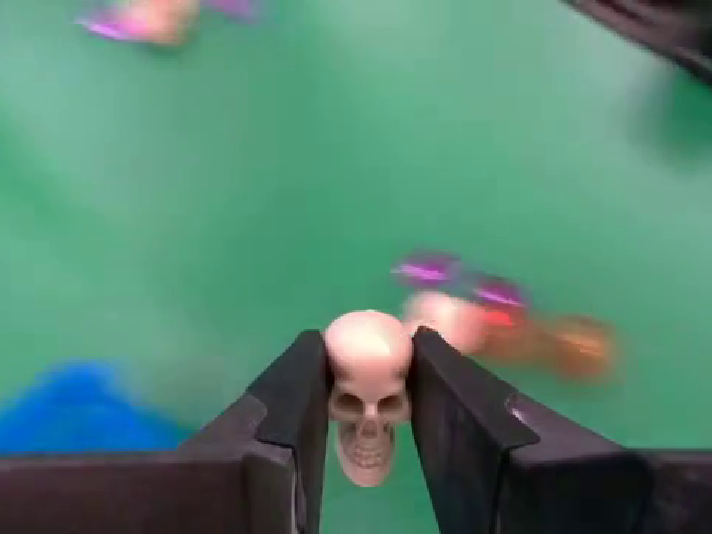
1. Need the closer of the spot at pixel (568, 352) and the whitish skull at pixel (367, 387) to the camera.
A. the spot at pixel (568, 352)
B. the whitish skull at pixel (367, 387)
B
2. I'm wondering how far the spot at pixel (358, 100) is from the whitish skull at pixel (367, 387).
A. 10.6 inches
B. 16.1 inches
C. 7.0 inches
C
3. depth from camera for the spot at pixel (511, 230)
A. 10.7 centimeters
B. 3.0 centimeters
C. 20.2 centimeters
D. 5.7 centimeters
C
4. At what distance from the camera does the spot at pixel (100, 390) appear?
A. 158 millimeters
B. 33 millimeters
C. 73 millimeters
A
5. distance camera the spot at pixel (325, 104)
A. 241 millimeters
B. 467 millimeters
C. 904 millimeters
A
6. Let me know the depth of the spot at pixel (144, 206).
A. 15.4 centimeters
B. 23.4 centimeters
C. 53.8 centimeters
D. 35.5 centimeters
B
